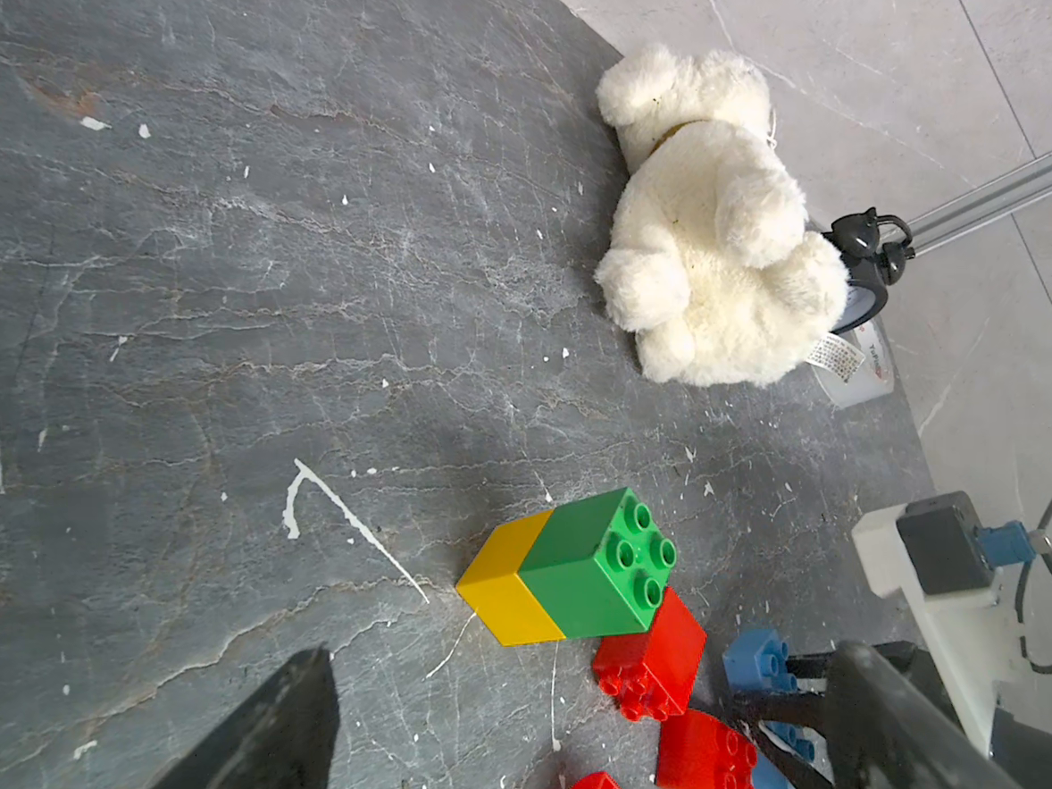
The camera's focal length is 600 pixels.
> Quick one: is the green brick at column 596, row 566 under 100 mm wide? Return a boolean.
True
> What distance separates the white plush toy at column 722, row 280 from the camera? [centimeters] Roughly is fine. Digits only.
36
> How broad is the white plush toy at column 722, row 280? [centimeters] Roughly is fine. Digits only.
11
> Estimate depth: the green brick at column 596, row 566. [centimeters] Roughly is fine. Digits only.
19
